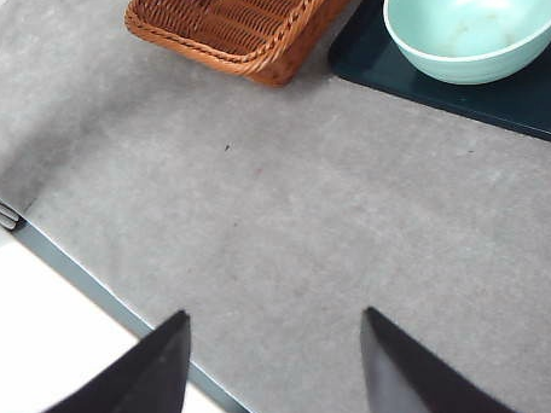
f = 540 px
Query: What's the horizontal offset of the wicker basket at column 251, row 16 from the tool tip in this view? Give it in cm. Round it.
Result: Left 2cm.
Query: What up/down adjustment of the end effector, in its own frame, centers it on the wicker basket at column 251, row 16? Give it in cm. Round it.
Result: Up 4cm.
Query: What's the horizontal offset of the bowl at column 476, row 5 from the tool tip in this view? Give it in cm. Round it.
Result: Right 15cm.
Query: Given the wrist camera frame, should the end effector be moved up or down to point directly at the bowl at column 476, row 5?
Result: Up.
